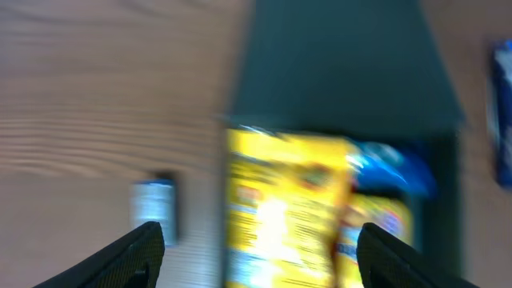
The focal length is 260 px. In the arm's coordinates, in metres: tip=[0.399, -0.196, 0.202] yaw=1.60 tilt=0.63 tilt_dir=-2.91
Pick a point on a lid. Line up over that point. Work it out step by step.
Lid: at (344, 73)
Where the gripper would land: (278, 207)
Offset right in the image: about 0.062 m
Offset up in the image: about 0.124 m
Image right, in the arm's axes = (cos(yaw), sin(yaw)) = (cos(1.60), sin(1.60)) = (-0.029, 1.000)
Image up, in the arm's axes = (-sin(yaw), cos(yaw)) = (-1.000, -0.029)
Move = offset right * image right + offset up * image up = 0.062 * (-0.029, 1.000) + 0.124 * (-1.000, -0.029) = (-0.126, 0.058) m
New position = tip + move = (0.399, -0.196) + (-0.126, 0.058) = (0.273, -0.138) m
Length of the move = sqrt((-0.126)^2 + 0.058^2) = 0.139 m
Lined up before moving (within 0.02 m)? 0.139 >= 0.02, so no
